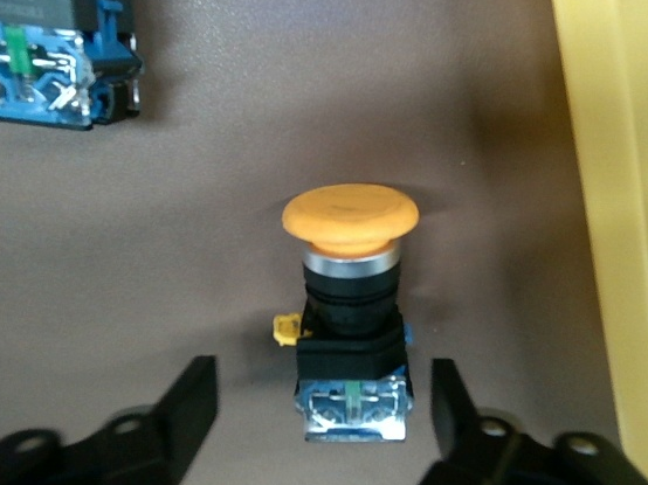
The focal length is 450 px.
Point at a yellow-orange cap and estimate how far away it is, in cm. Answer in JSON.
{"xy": [351, 219], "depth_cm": 12.3}
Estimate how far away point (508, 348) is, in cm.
16.2
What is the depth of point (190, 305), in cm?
16.2
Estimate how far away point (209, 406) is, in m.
0.145
